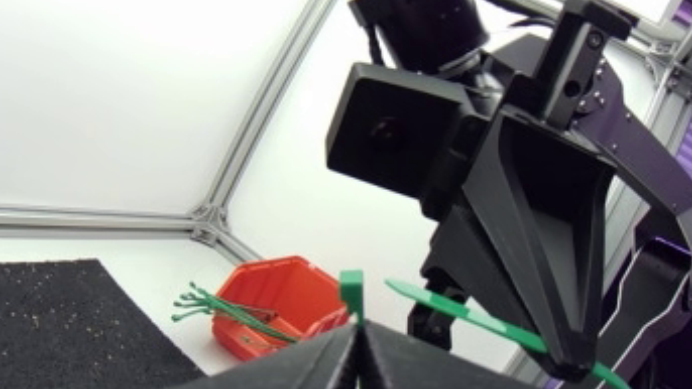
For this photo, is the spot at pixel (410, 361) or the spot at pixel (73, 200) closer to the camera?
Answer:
spot at pixel (410, 361)
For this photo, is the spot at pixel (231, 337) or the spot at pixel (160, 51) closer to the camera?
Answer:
spot at pixel (231, 337)
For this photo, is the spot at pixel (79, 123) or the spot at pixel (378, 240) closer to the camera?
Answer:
spot at pixel (79, 123)
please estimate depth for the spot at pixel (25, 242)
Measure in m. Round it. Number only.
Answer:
0.57
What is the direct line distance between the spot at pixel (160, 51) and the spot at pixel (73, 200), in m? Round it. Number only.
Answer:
0.29
